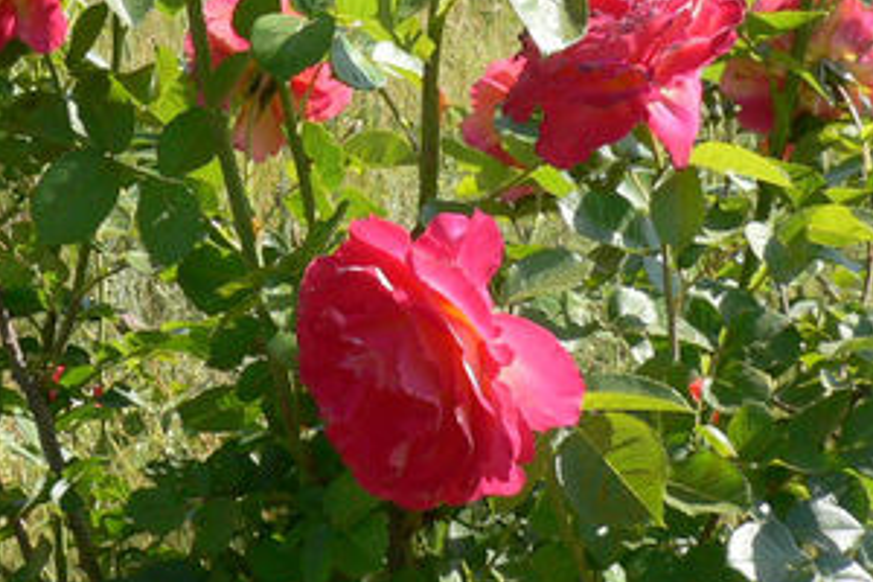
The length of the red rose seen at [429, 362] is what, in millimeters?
114 mm.

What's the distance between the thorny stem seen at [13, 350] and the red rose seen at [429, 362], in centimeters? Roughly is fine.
33 cm.

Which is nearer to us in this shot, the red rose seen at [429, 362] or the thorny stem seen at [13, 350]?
The red rose.

